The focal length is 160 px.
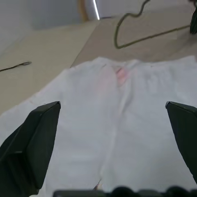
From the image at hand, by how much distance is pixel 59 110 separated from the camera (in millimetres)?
103

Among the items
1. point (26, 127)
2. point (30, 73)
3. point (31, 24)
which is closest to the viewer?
point (26, 127)

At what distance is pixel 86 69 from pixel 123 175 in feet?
0.932

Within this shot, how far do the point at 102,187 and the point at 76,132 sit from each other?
98 millimetres

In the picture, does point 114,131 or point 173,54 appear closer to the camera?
point 114,131

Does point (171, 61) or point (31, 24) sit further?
point (31, 24)

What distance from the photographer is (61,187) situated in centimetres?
21.1

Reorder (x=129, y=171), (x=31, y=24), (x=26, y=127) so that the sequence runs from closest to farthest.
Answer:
(x=26, y=127) → (x=129, y=171) → (x=31, y=24)

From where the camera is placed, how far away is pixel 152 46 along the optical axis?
1.382 ft

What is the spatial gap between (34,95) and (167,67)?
0.317 m

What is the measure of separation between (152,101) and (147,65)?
0.389ft

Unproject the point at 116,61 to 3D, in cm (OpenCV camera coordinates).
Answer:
(4.6, -9.3, 41.0)

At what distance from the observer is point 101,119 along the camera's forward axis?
273mm

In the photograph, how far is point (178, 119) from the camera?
9.1 centimetres

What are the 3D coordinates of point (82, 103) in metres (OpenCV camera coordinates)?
(-0.032, 0.010, 0.322)

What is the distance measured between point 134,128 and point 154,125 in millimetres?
30

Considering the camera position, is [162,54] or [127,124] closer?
[127,124]

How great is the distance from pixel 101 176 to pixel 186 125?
6.16 inches

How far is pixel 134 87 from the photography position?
0.311m

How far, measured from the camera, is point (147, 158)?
20.7cm

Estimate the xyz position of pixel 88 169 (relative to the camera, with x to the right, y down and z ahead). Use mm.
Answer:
(-13, 96, 216)

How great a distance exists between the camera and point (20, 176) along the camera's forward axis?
6.3 cm

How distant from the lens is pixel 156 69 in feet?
1.110
